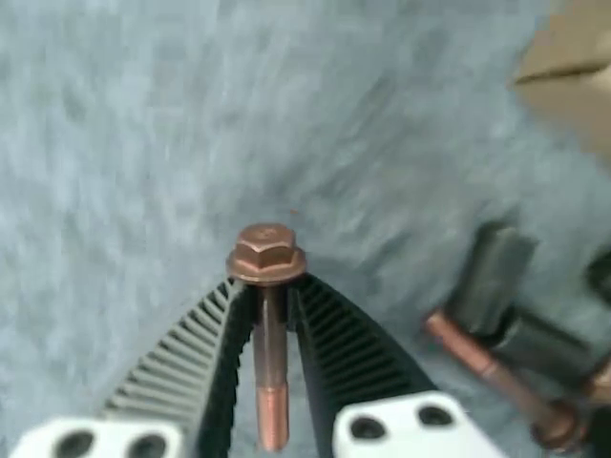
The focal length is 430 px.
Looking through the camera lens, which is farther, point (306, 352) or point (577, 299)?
point (577, 299)

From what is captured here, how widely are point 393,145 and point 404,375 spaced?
6.4 cm

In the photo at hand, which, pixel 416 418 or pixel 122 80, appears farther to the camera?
pixel 122 80

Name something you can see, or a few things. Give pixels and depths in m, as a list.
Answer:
- copper bolt (270, 364): 0.119 m

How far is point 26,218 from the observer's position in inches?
4.85

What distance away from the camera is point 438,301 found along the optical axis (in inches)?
5.37

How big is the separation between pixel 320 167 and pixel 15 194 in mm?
86

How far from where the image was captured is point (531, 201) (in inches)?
5.06

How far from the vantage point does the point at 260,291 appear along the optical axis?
0.114 m

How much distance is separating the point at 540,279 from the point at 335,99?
0.282 ft

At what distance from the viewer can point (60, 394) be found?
0.136 metres

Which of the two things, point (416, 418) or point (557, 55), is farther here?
point (557, 55)

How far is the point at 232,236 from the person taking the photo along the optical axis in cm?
12.6

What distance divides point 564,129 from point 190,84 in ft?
0.358

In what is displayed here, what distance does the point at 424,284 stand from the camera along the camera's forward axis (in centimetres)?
13.4

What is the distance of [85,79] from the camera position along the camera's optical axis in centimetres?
11.4

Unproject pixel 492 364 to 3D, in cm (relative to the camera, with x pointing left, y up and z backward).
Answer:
(-6.1, -4.3, -13.9)

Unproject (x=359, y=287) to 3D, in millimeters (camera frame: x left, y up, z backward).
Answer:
(-17, -17, -132)
